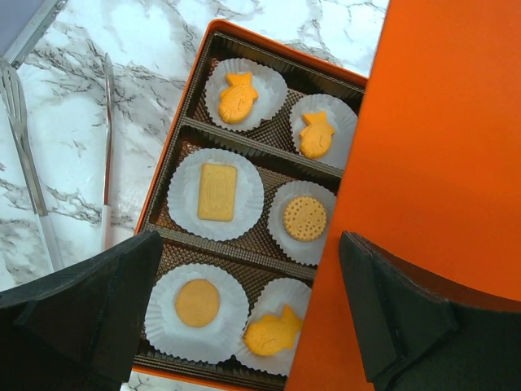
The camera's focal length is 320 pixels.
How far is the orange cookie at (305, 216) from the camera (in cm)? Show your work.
Real size ≈ 4.7 cm
Edges: (305, 196), (305, 240)
Size in pixels = 240 − 196 = 44 px
Depth = focal length × real size ÷ size in pixels = 320 × 4.7 ÷ 44 = 34.2 cm
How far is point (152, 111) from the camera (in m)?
0.335
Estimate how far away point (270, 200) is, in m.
0.344
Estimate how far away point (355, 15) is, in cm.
42.1
